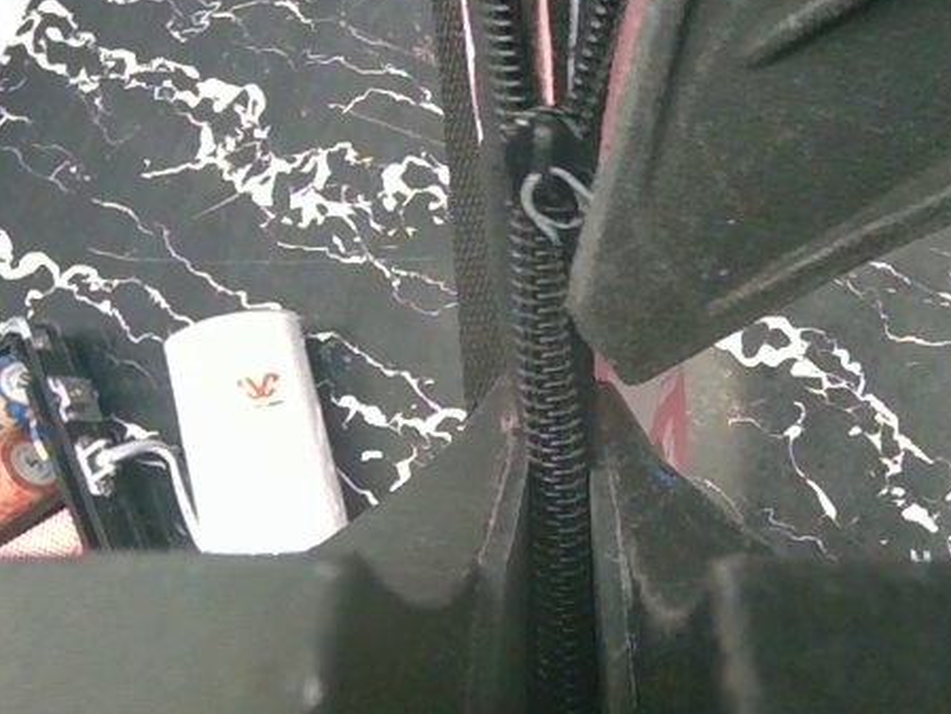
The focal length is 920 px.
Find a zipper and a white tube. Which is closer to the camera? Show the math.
Zipper: at (549, 128), depth ≈ 10.9 cm
White tube: at (238, 361), depth ≈ 42.6 cm
Comparison: 10.9 < 42.6
Closer to the camera: zipper
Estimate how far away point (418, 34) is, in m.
0.49
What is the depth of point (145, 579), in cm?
3.3
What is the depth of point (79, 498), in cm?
46.7
